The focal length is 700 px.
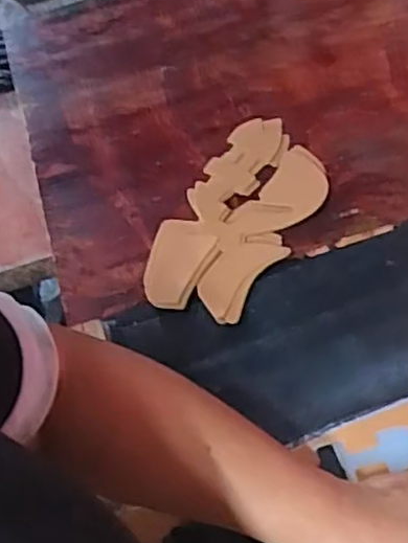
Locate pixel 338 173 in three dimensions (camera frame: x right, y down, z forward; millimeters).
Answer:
(123, -90, 634)

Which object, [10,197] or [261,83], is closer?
[261,83]

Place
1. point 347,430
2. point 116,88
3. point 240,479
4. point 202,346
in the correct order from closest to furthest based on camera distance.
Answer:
point 240,479, point 347,430, point 202,346, point 116,88

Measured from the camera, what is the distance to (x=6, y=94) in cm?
105.8

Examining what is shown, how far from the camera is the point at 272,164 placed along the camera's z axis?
0.655 m

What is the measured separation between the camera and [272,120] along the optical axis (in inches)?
26.71

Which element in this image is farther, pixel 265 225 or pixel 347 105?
pixel 347 105

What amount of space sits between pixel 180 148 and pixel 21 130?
435 millimetres

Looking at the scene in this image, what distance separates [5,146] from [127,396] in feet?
2.276

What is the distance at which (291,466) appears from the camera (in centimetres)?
41.3

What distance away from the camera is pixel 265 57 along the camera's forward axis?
0.737 m

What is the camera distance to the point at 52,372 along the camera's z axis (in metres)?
0.366

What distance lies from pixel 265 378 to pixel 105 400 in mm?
163

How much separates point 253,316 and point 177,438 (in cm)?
18.2

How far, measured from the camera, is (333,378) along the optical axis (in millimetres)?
517

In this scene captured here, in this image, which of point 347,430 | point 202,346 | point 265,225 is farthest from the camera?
point 265,225

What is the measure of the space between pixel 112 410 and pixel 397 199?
34.1cm

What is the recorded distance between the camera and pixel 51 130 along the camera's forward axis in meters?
0.718

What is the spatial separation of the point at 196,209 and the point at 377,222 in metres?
0.160

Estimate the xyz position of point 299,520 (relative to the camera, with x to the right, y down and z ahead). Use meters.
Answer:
(0.056, 0.145, 0.400)

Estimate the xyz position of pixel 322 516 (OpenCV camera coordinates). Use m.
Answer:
(0.070, 0.144, 0.403)

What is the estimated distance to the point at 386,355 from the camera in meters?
0.526
